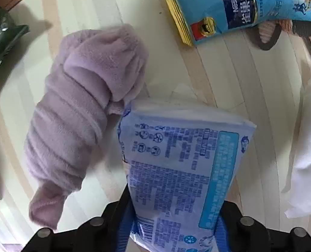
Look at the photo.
Check if point (298, 251) is closer to camera than the blue tissue pack at pixel (184, 170). (Y/N)
=> Y
How far does the camera sit from the blue Nestle sachet pack at pixel (253, 12)? Round it.
=> From the viewpoint of this photo, the blue Nestle sachet pack at pixel (253, 12) is 0.08 m away.
Which has the larger distance to the camera, point (198, 197) or point (104, 156)?
=> Of point (198, 197) and point (104, 156), the more distant from the viewpoint is point (104, 156).
Figure out whether point (281, 69) or point (94, 223) is nearer the camera.
=> Of point (94, 223) and point (281, 69), the camera is closer to point (94, 223).
I'd like the distance from the camera to point (179, 135). Round it.
=> From the viewpoint of this photo, point (179, 135) is 0.08 m away.
How far do you reckon the blue Nestle sachet pack at pixel (253, 12) is from the blue tissue pack at pixel (184, 170)? Round it.
=> The direct distance between the blue Nestle sachet pack at pixel (253, 12) and the blue tissue pack at pixel (184, 170) works out to 0.10 m.
Please give distance of point (198, 197) from point (60, 17). Round it.
=> The real-world distance between point (198, 197) and point (60, 17) is approximately 0.14 m.
how far away is point (60, 17) from the camera in this shot
Round it.
=> Point (60, 17) sits 0.10 m from the camera.
